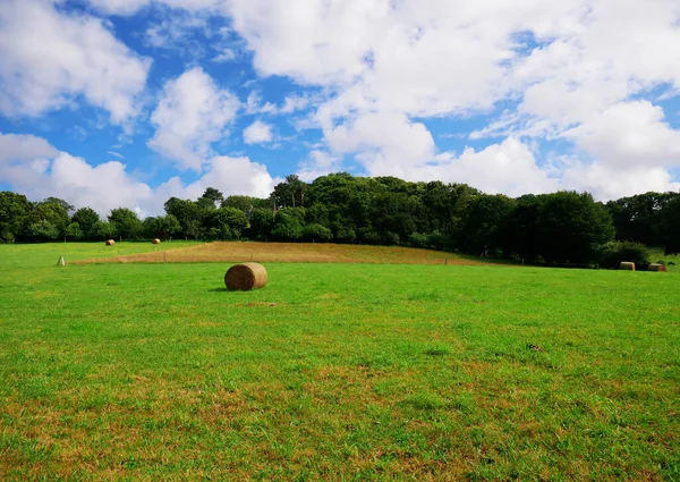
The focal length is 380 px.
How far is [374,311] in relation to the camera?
14359mm

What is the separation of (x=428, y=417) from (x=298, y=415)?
2.04 m

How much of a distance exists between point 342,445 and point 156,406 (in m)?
3.32

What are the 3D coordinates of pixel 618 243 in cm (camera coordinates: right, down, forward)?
(4026, 33, 5469)

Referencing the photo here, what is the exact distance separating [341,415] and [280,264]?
42.8m

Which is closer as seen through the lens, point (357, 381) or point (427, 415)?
point (427, 415)

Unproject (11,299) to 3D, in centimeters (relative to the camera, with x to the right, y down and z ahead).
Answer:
(-1544, 277, 1778)

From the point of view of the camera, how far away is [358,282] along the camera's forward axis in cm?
2436

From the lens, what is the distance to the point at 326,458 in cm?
484

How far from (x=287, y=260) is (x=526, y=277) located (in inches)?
1349

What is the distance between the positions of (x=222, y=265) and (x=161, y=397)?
38.4m

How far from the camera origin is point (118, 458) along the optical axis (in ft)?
16.3

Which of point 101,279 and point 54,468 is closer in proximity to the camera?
point 54,468

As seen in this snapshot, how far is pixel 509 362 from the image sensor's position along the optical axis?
8328 millimetres

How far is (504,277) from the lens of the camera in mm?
28953

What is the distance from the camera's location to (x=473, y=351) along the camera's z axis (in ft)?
30.0

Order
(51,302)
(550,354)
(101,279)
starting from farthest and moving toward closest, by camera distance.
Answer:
(101,279) → (51,302) → (550,354)

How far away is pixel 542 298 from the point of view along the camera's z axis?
56.7ft

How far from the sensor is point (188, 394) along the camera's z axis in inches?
270

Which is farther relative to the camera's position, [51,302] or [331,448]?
[51,302]

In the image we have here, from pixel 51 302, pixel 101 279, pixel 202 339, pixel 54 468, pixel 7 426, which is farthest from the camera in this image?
pixel 101 279

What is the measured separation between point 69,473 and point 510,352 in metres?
8.54

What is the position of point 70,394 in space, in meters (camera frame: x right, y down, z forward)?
(-4.90, 2.79, 6.88)
